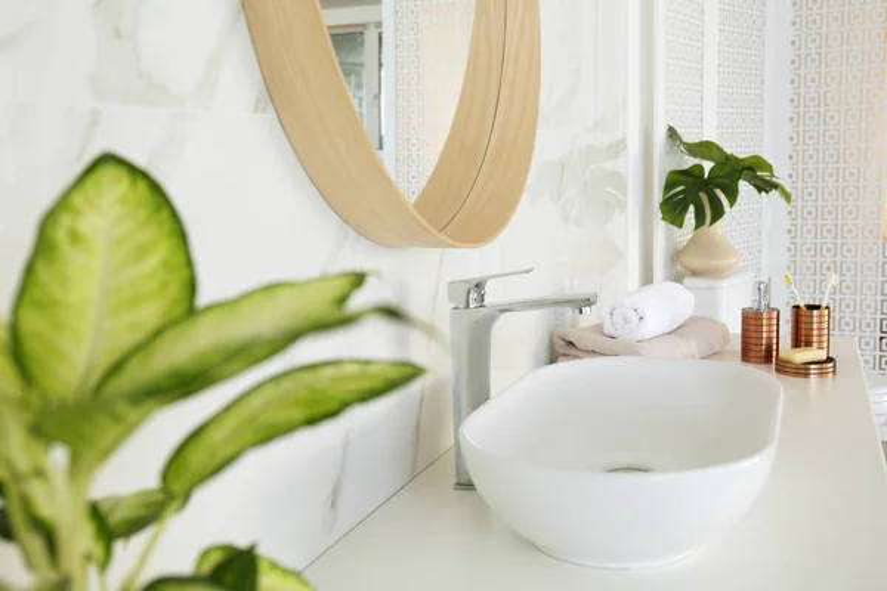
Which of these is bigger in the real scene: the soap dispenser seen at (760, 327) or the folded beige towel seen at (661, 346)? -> If the soap dispenser seen at (760, 327) and the folded beige towel seen at (661, 346) were placed side by side, the bigger would be the folded beige towel.
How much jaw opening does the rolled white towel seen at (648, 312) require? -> The rolled white towel seen at (648, 312) is roughly 0.09 metres across.
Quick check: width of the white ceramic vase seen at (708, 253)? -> The estimated width of the white ceramic vase seen at (708, 253) is 0.15 metres.
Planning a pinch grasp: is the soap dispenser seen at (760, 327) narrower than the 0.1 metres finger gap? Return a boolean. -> true
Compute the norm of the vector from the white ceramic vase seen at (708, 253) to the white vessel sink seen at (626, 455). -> As the crow flies, the white ceramic vase seen at (708, 253) to the white vessel sink seen at (626, 455) is 1.44 metres.
